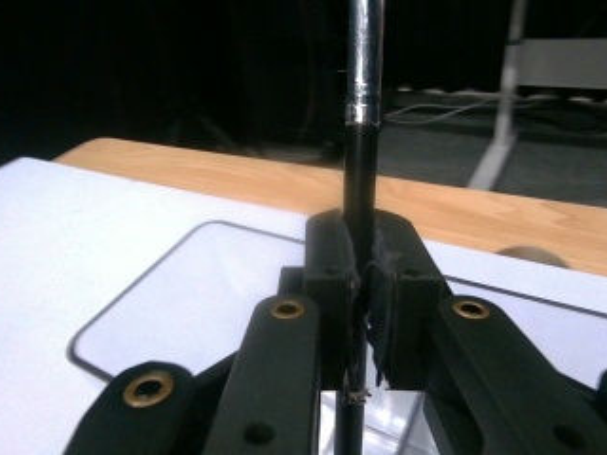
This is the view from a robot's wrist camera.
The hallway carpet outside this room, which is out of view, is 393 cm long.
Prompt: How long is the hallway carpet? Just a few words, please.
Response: 393 cm

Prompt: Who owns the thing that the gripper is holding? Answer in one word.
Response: Unknown

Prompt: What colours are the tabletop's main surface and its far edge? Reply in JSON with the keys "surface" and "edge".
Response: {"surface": "white", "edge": "light wood brown"}

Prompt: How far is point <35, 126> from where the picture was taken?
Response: about 41.4 in

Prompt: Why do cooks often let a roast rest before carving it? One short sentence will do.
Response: Resting helps the meat keep more of its juices when it's cut.

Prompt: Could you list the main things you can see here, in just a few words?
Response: Gripper, black-and-silver stick, white table, dark-edged flat panel

